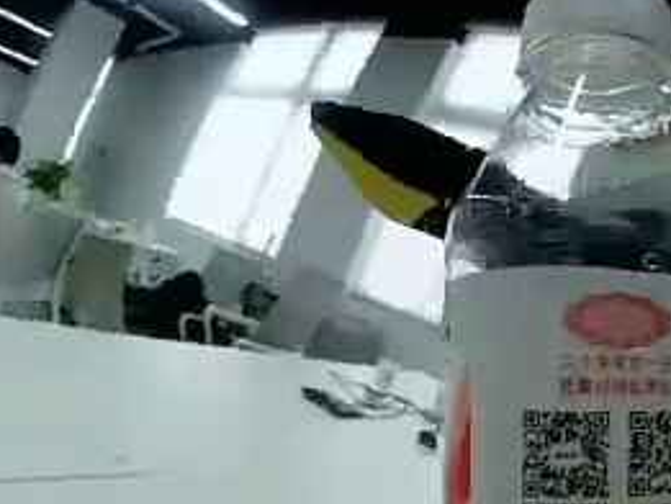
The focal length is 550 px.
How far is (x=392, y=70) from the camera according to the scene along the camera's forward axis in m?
3.476

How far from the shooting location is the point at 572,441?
0.071m

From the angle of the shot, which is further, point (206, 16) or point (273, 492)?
point (206, 16)

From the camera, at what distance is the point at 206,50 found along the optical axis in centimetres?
516.1

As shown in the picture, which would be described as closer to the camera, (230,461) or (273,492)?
(273,492)

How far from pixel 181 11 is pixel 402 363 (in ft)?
13.863

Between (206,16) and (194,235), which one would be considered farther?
(206,16)

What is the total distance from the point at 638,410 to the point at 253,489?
0.690m

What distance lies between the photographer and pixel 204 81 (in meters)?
4.977

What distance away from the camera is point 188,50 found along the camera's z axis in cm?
537.7

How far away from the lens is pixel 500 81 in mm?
3033

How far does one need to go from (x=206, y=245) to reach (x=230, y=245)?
28.3cm

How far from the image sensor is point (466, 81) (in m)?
3.162

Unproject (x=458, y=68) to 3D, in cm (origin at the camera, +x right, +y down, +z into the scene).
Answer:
(67.4, -115.2, 323.0)

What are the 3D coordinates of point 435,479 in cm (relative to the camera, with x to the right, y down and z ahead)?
(16.8, 41.2, 92.3)

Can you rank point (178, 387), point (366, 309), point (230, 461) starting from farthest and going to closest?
point (366, 309) → point (178, 387) → point (230, 461)

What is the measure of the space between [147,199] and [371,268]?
2814mm

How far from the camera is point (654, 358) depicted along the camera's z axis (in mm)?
68

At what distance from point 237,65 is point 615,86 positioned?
5.028m

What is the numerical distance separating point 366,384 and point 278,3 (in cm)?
382.4

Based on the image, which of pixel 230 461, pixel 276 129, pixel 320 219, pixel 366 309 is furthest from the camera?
pixel 276 129

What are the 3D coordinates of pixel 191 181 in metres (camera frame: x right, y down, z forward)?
(-1.288, -0.626, 4.594)

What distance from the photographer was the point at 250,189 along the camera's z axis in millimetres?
4086
